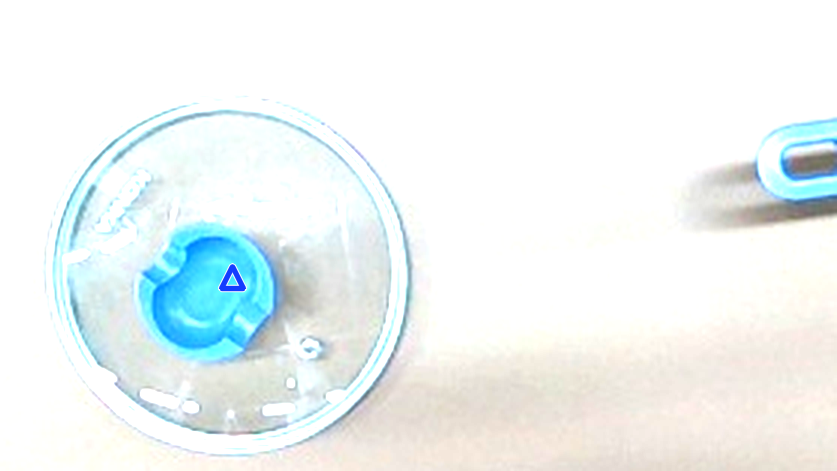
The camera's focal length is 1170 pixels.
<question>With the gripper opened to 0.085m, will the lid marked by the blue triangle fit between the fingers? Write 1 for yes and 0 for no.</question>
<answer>0</answer>
